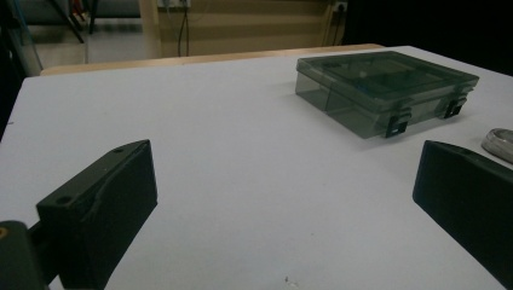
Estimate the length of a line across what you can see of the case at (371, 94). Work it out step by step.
True size ≈ 21.3 cm
Edges: (303, 98), (472, 89)
Size in pixels = √((472 − 303)² + (98 − 89)²) = 169 px
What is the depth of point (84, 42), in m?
2.733
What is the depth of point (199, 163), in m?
0.225
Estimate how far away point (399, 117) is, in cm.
27.1
